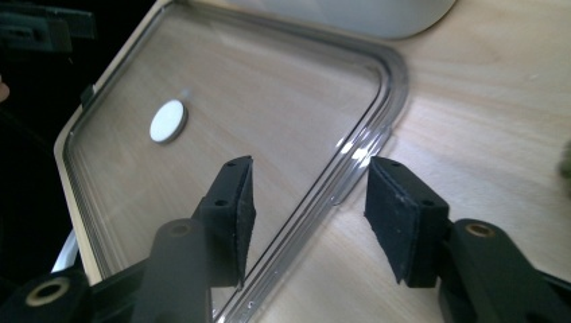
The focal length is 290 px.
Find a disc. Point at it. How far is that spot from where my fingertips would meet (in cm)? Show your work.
Where the fingertips would meet: pixel (308, 177), depth ≈ 11.2 cm
Disc: pixel (167, 121), depth ≈ 21.9 cm
Ahead = object depth − fingertip depth = 21.9 − 11.2 = 10.7 cm
Right of the fingertips ≈ -9.7 cm
Down from the fingertips ≈ -3.5 cm
Straight-line distance = √(ahead² + right² + down²) = √(10.7² + (-9.7)² + (-3.5)²) = 14.9 cm
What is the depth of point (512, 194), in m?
0.10
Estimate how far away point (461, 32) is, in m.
0.13
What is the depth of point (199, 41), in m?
0.25
